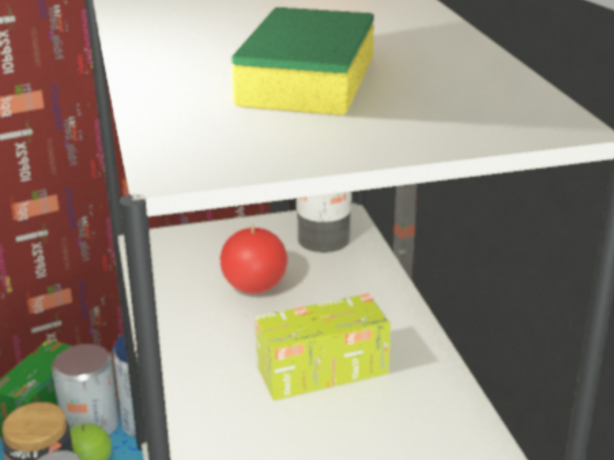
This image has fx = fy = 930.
1. the depth at pixel (x=341, y=264), in m?
1.01 meters, roughly.
2. the depth at the box at (x=321, y=346), in m?
0.81 meters, roughly.
3. the depth at pixel (x=18, y=211), in m?
1.46 meters, roughly.
4. the depth at pixel (x=30, y=275), in m?
1.52 meters, roughly.
5. the depth at pixel (x=172, y=430), in m?
0.79 meters, roughly.
6. the depth at pixel (x=12, y=238), in m?
1.47 meters, roughly.
7. How far does pixel (x=98, y=365) lie from the point of view of this shot, in m?
It's roughly 1.21 meters from the lens.
